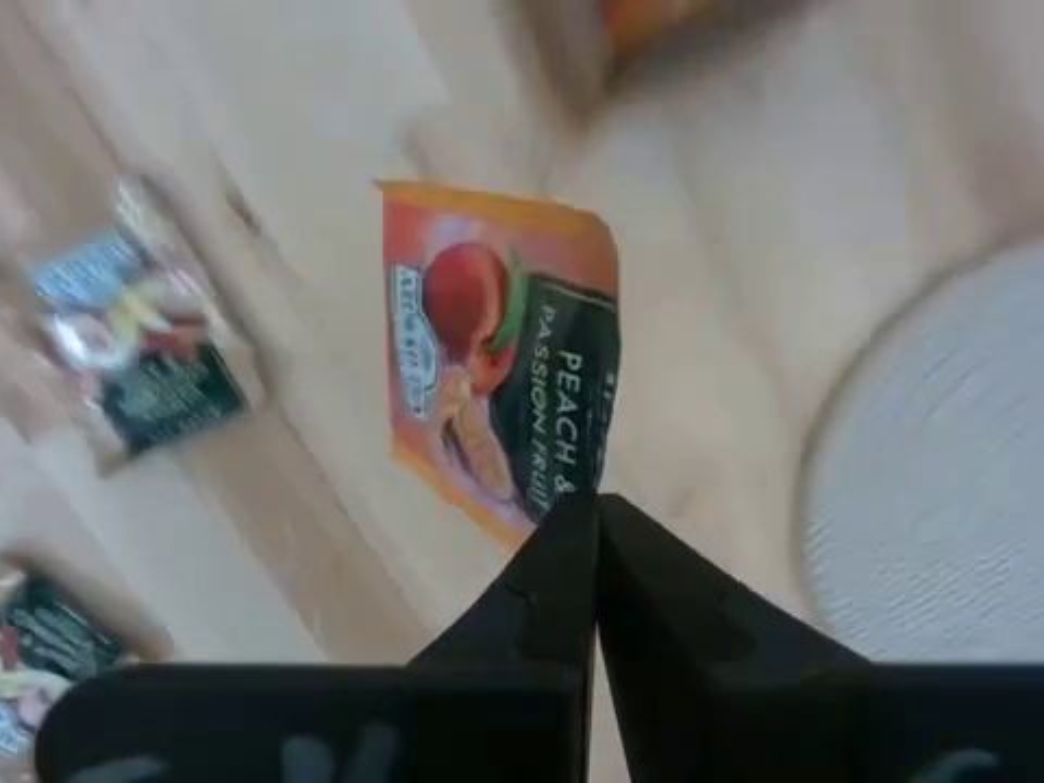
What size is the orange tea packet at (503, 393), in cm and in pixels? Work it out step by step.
Real span ≈ 6.5 cm
Edge pixels: (498, 195), (508, 541)
Span in the image = √((508 − 498)² + (541 − 195)²) = 346 px
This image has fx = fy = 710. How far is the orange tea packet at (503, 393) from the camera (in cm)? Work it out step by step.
Distance from the camera = focal length × real span ÷ span in the image = 710 × 6.5 ÷ 346 = 13.3 cm
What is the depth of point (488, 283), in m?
0.129
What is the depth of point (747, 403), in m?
0.234
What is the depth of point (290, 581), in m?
0.242
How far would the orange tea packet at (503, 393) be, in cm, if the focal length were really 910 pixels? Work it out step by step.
Distance from the camera = focal length × real span ÷ span in the image = 910 × 6.5 ÷ 346 = 17.1 cm
